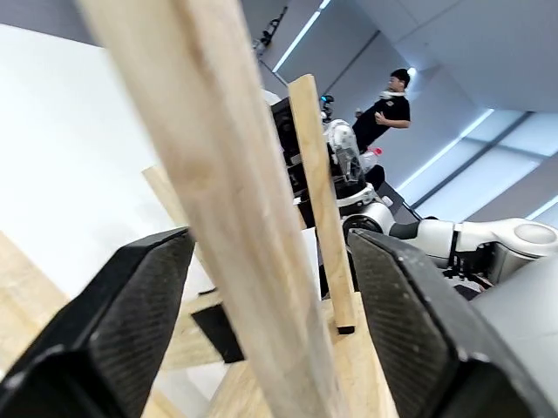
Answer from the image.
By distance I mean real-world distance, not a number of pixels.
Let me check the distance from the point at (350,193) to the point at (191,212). 0.287 m.
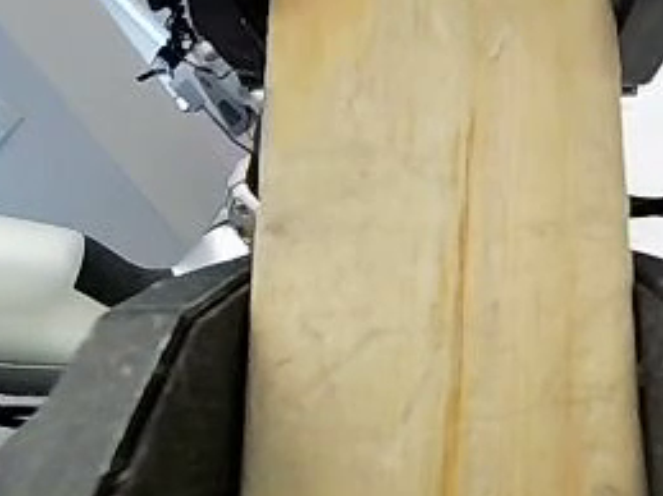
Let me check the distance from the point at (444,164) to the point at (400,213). 0.008 m.
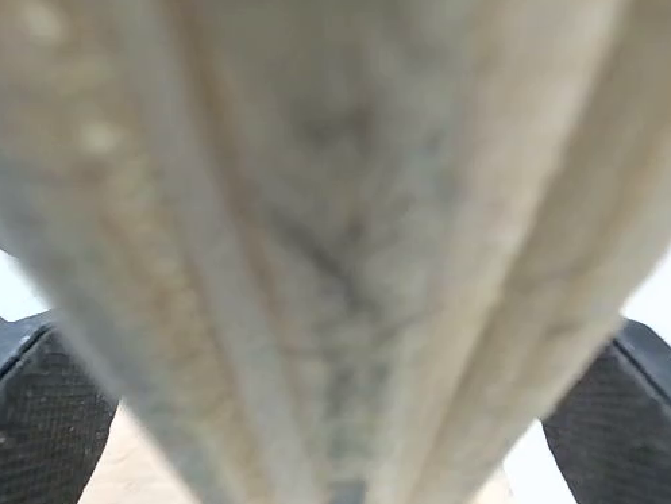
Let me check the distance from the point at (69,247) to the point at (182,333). 0.022 m.
